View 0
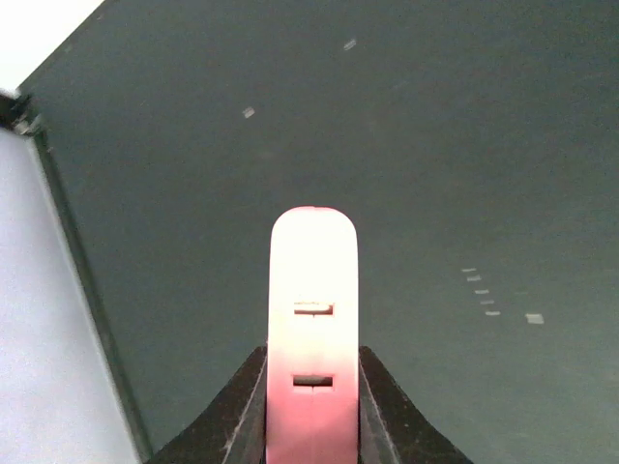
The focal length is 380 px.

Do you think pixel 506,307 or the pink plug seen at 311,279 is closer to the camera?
Between the pink plug seen at 311,279 and pixel 506,307, the nearer to the camera turns out to be the pink plug seen at 311,279.
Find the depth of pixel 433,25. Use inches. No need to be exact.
From the lens, pixel 433,25 is about 9 inches away.
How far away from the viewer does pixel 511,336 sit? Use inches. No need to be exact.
Pixel 511,336 sits 8 inches from the camera.
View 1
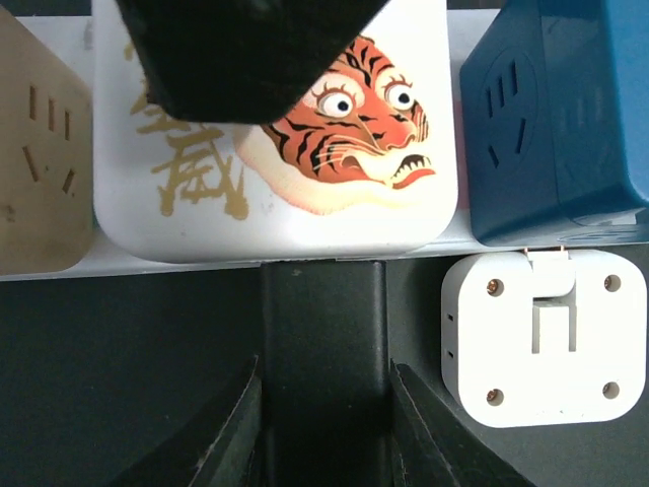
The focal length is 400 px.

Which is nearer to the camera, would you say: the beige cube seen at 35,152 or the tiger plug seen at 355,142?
When the beige cube seen at 35,152 and the tiger plug seen at 355,142 are compared by distance to the camera, the closer is the tiger plug.
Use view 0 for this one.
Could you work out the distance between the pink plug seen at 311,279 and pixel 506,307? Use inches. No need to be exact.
In the real scene, the pink plug seen at 311,279 and pixel 506,307 are separated by 7 inches, point to point.
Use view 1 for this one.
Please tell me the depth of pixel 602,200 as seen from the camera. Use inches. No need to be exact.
Pixel 602,200 lies at roughly 3 inches from the camera.
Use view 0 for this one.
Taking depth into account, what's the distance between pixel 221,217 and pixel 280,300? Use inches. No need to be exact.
A straight line from pixel 221,217 to pixel 280,300 would be 9 inches long.
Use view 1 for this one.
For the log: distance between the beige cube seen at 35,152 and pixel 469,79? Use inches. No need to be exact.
From the beige cube seen at 35,152 to pixel 469,79 it is 4 inches.
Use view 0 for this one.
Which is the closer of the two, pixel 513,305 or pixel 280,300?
Comparing pixel 513,305 and pixel 280,300, the smaller distance from the camera belongs to pixel 280,300.
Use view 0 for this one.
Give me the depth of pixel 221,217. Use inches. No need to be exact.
The camera's distance to pixel 221,217 comes out to 11 inches.
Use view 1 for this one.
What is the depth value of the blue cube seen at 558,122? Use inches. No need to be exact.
The picture puts the blue cube seen at 558,122 at a depth of 3 inches.
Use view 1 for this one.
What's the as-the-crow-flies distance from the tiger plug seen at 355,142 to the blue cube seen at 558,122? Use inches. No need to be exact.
The segment joining the tiger plug seen at 355,142 and the blue cube seen at 558,122 has a length of 2 inches.
